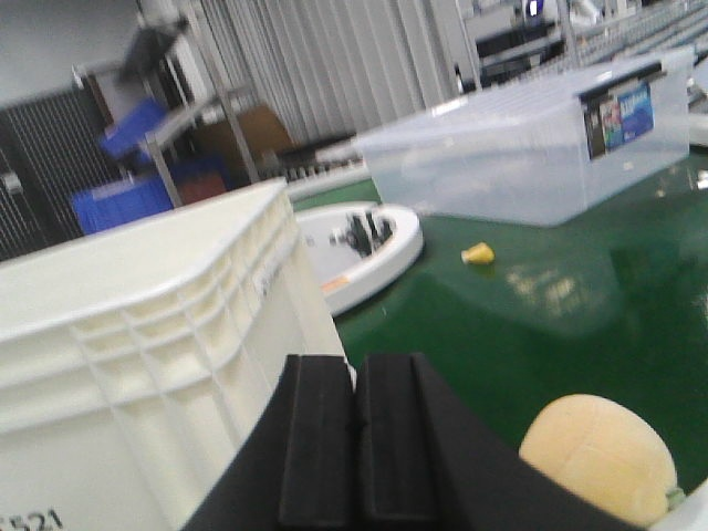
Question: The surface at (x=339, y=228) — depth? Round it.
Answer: 124 cm

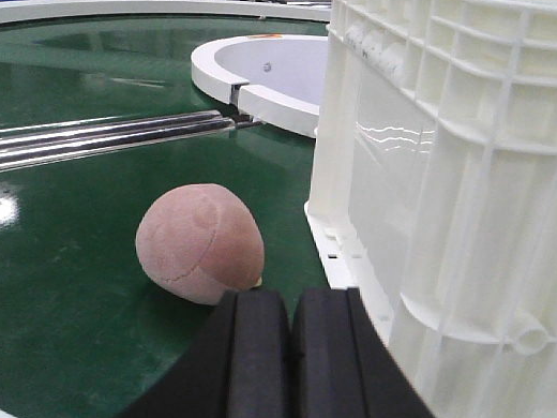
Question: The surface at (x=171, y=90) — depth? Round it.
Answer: 83 cm

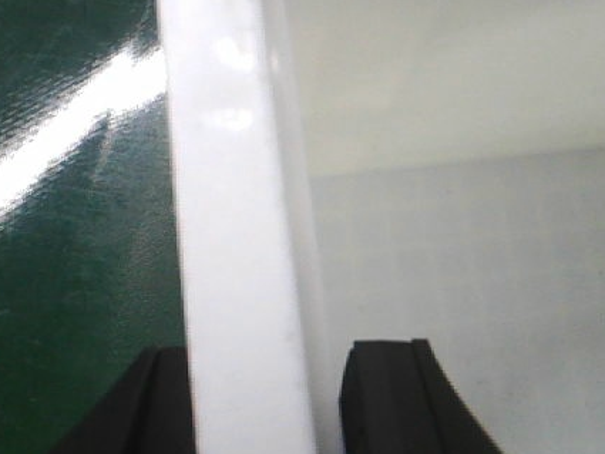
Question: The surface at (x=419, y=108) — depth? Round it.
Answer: 25 cm

